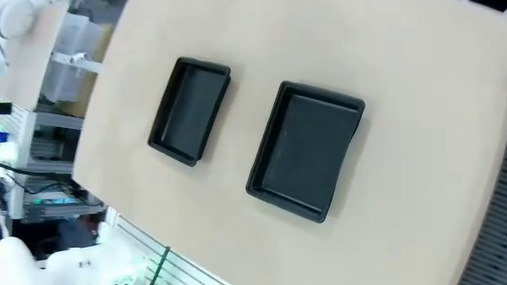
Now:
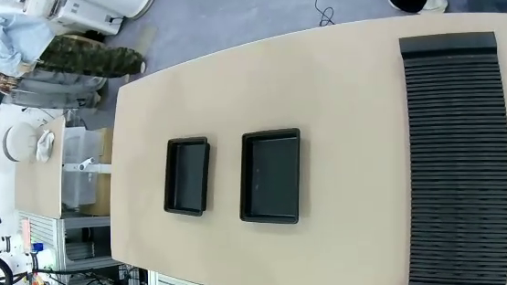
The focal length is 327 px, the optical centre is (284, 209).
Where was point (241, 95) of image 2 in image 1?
[294, 30]
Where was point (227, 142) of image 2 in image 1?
[257, 84]
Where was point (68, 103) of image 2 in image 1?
out of view
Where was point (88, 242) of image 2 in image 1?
[58, 141]
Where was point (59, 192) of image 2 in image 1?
[41, 82]
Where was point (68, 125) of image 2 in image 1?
[72, 12]
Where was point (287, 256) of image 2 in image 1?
[292, 255]
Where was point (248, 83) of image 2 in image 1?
[308, 18]
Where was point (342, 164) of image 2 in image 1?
[403, 168]
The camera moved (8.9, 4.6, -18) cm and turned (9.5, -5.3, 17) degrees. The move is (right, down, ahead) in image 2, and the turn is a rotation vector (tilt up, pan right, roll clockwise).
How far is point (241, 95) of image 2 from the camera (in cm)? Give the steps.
In image 1: (294, 30)
Lens distortion: too large to triangulate
Depth by eye ≈ 73.1 cm
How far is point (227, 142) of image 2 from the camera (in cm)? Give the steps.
In image 1: (257, 84)
Lens distortion: too large to triangulate
Depth by eye ≈ 75.2 cm
